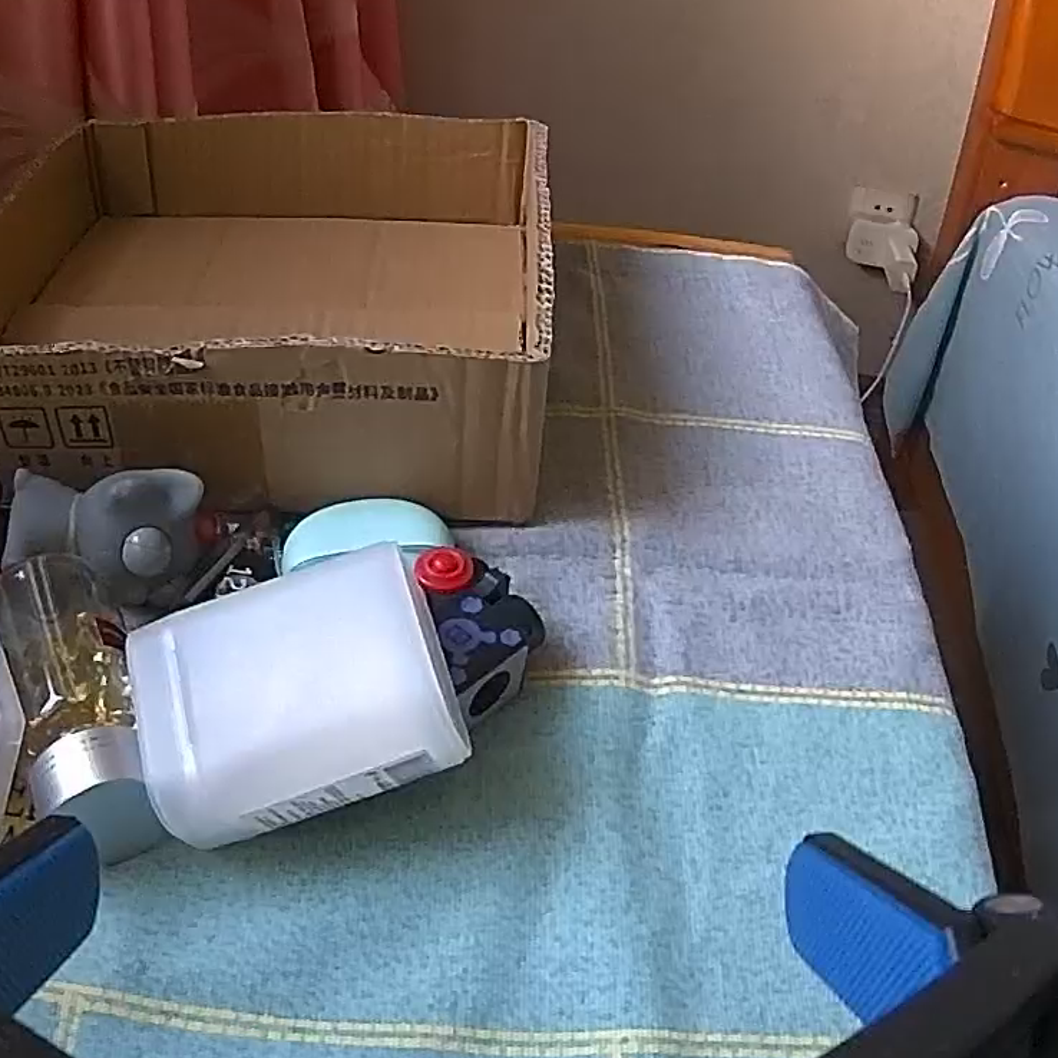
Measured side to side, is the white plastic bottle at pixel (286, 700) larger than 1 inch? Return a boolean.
true
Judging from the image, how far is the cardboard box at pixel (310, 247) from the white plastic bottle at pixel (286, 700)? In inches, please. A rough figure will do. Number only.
13
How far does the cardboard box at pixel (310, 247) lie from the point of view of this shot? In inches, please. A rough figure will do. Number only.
21
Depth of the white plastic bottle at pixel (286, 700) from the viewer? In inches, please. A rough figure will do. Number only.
11
